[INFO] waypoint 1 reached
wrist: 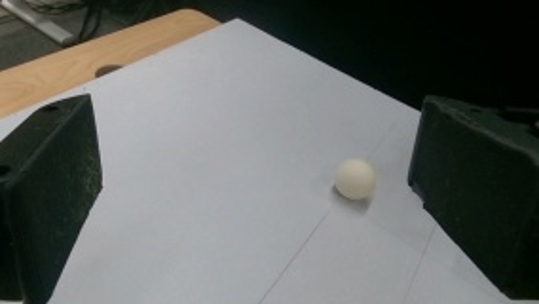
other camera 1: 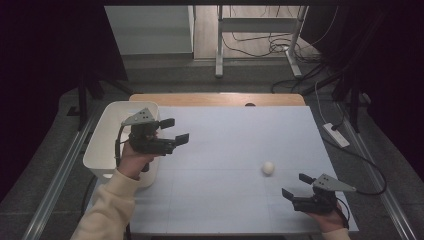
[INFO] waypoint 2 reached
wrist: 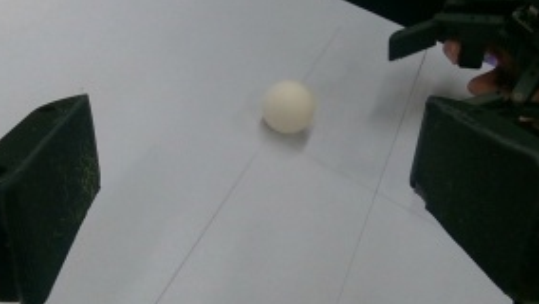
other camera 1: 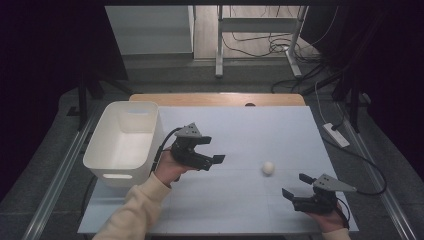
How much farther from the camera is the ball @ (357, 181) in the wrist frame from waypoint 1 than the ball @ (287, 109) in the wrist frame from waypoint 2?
3.6 in

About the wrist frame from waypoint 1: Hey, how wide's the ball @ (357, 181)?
1.5 in

